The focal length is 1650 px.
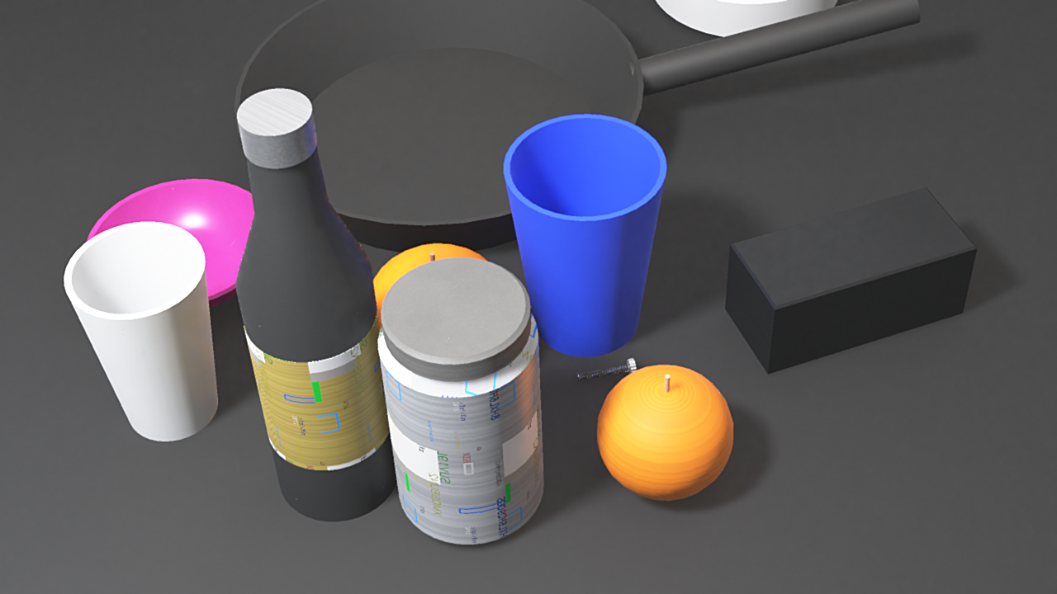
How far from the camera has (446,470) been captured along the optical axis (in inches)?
29.41

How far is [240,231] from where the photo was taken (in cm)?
93.9

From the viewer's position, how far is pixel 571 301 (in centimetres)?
84.1

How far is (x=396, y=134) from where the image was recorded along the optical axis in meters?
1.005

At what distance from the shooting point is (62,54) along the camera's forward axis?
1080 millimetres

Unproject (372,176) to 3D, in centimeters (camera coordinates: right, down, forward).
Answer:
(-9.3, -7.1, 97.8)

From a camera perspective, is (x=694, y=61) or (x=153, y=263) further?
(x=694, y=61)

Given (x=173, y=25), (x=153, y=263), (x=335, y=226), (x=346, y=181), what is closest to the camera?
(x=335, y=226)

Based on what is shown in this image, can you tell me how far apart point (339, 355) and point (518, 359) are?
79 mm

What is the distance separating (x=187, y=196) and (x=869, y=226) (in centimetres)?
38.3

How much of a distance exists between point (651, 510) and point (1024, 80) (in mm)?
412

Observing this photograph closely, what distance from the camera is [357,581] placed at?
2.559 feet

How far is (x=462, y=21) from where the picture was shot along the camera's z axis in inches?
41.74

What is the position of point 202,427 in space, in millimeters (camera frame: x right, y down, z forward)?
(-167, 67, 849)

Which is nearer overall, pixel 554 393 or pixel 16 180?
pixel 554 393

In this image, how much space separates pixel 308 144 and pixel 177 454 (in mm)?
241

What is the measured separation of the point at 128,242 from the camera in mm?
815
